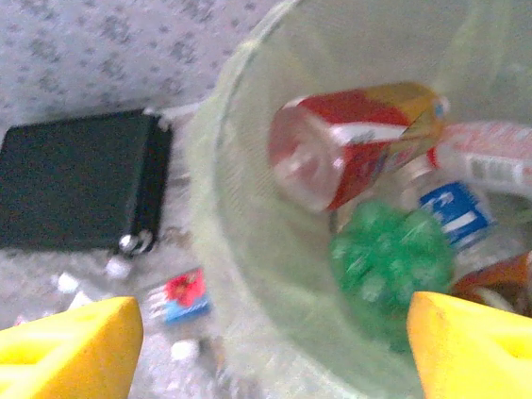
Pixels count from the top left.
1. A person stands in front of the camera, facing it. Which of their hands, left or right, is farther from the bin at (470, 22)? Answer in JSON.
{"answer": "right"}
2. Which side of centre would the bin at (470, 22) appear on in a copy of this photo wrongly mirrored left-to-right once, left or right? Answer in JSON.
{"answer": "left"}
